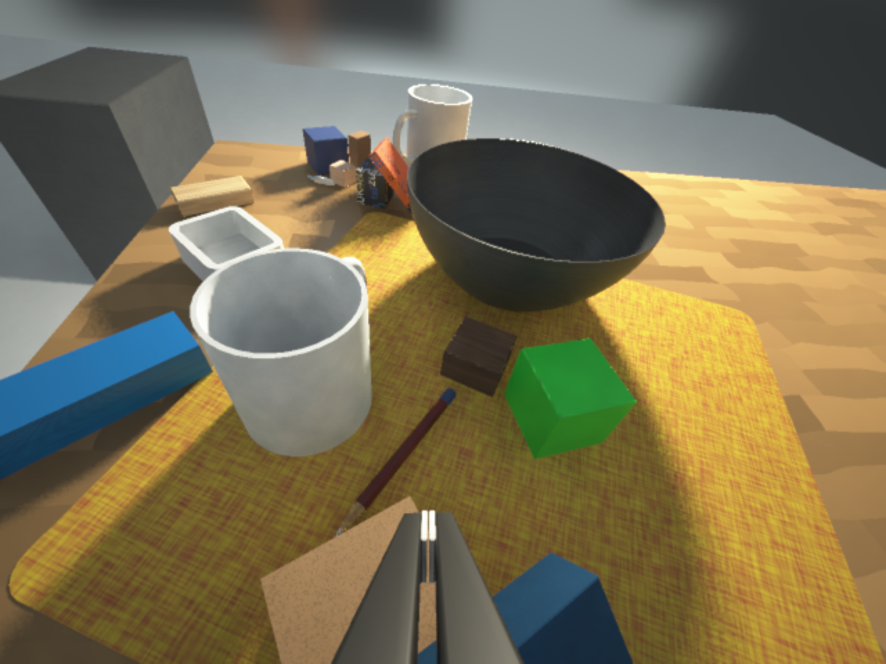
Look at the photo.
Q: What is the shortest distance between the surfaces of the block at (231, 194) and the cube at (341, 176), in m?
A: 0.107
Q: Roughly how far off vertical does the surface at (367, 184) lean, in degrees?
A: 0
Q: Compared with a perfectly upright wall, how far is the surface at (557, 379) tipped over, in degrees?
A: 90
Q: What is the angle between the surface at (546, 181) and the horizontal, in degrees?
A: 68
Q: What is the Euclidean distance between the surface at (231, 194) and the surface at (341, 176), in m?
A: 0.137
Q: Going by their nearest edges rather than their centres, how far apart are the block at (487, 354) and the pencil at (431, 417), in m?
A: 0.013
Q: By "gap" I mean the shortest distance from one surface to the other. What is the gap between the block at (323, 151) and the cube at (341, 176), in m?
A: 0.014
